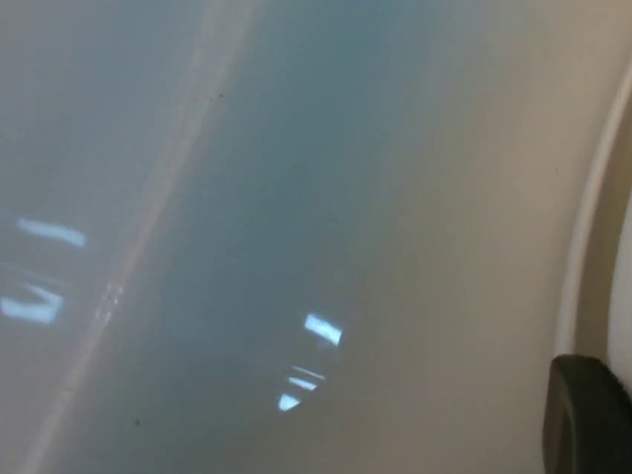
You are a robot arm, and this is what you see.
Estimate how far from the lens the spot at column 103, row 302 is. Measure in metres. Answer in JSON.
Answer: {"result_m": 0.145}
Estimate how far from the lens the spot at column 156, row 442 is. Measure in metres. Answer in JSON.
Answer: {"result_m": 0.143}
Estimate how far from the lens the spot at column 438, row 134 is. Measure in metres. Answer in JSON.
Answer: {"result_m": 0.181}
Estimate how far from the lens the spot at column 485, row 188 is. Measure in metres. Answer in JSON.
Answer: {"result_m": 0.179}
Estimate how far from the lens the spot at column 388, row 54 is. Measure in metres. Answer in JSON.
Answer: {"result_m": 0.182}
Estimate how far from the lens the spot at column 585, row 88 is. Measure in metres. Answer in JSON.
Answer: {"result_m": 0.187}
